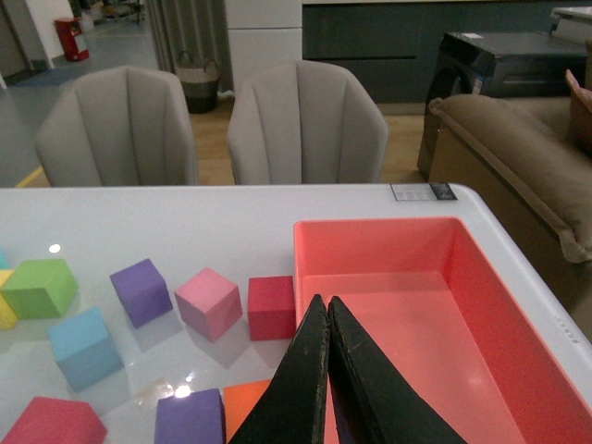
Input: I'd like the distance from the camera to the surface at (103, 338).
A) 85.6 cm B) 60.3 cm C) 42.5 cm
Output: C
Input: Checking: how far is the surface at (55, 428) from my camera right now?
A) 84.8 cm B) 54.1 cm C) 34.5 cm D) 22.0 cm
Output: C
Input: How far away from the viewer does the surface at (109, 143) sit?
A) 167.6 cm B) 111.8 cm C) 251.2 cm
Output: B
